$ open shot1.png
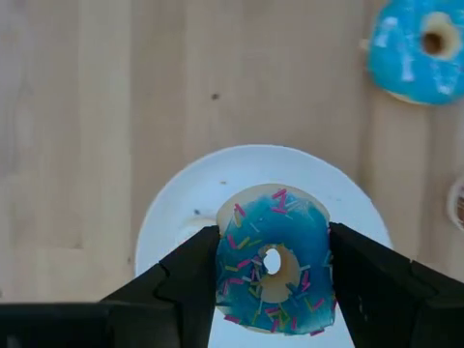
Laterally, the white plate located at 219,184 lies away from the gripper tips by 2.9 cm to the left.
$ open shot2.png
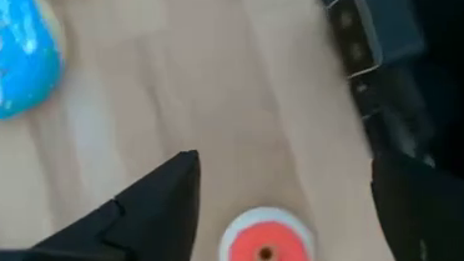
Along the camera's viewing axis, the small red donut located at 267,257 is 20.5 cm out.
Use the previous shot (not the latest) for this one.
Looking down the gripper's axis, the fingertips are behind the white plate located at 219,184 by 14.1 cm.
